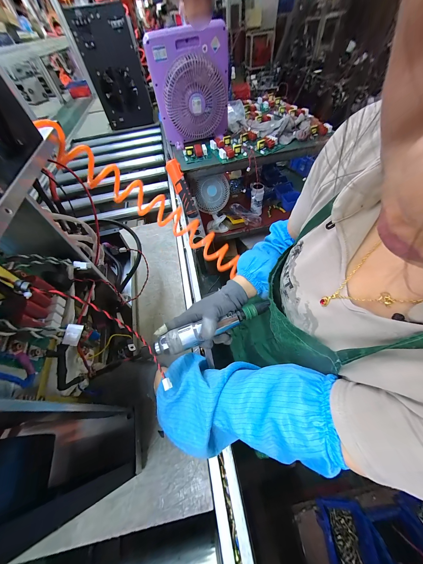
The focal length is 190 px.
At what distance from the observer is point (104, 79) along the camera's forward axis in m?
0.978

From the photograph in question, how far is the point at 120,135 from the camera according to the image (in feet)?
3.810

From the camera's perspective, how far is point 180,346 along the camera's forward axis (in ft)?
1.056

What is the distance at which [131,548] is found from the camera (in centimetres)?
28.9

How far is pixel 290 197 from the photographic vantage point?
1.156m

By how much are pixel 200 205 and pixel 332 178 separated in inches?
34.04

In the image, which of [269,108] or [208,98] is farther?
[269,108]

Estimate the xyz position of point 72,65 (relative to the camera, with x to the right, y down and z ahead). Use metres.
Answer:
(-1.206, -1.872, 1.620)

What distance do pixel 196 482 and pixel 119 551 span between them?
156mm

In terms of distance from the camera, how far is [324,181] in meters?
0.228

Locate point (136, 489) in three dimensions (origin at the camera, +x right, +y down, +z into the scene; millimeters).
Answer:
(-118, 327, 295)

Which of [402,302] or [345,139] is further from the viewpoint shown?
[345,139]

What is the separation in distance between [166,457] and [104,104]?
158.5cm

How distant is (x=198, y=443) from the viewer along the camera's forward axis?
9.69 inches

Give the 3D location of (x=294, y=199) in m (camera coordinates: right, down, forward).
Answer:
(0.510, -0.512, 1.156)

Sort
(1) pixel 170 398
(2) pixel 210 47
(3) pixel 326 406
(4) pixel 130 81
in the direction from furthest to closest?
(4) pixel 130 81
(2) pixel 210 47
(1) pixel 170 398
(3) pixel 326 406

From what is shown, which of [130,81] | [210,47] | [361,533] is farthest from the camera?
[130,81]

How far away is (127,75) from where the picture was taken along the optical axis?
978mm

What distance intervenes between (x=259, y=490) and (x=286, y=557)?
0.131 metres

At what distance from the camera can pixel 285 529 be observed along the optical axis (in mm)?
525

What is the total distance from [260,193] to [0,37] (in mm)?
1306

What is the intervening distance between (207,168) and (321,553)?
4.158 ft
